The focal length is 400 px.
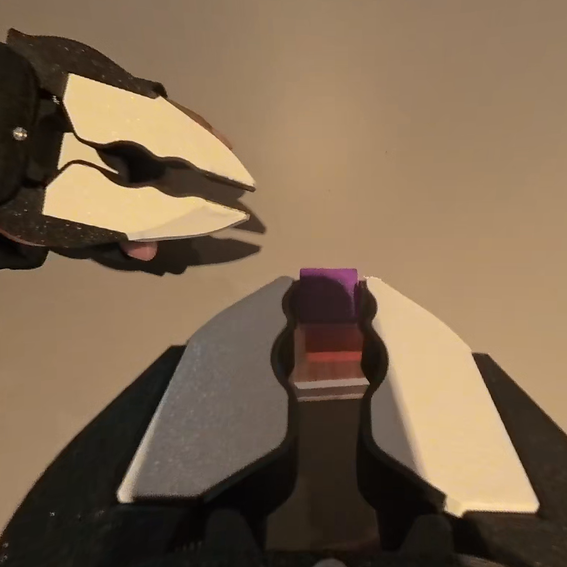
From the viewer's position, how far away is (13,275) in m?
0.31

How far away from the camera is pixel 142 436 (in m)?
0.07

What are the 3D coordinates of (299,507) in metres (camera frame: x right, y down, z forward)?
(0.011, 0.137, 0.235)

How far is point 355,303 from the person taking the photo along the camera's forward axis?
0.13 metres

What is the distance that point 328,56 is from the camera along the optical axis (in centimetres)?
34.5

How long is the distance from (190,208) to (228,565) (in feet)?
0.53

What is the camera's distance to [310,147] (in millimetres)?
318

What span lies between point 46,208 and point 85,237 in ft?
0.07

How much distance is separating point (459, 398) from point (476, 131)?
0.30 meters

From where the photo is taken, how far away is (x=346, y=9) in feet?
1.18

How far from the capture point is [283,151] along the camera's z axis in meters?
0.32

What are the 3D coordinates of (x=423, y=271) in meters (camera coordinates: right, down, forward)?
(0.101, -0.008, 0.274)

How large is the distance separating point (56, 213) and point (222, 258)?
4.50 inches

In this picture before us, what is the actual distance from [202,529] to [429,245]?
0.26 metres

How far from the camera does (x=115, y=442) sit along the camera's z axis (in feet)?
0.24

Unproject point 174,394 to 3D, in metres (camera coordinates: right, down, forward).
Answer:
(-0.021, 0.022, 0.081)

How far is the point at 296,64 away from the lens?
34.5 centimetres

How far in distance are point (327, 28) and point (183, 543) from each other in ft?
1.29
